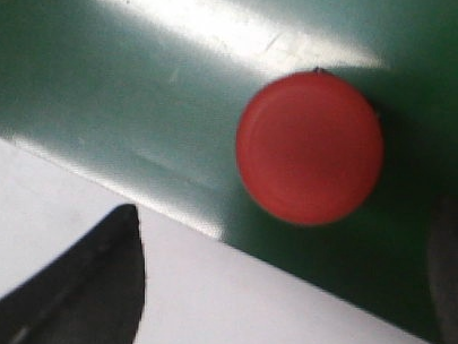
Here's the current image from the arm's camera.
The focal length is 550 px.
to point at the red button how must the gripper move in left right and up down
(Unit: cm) I'd say 0.5 centimeters right and 1.1 centimeters up.
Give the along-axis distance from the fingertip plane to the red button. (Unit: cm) Looks like 2.4 centimeters.
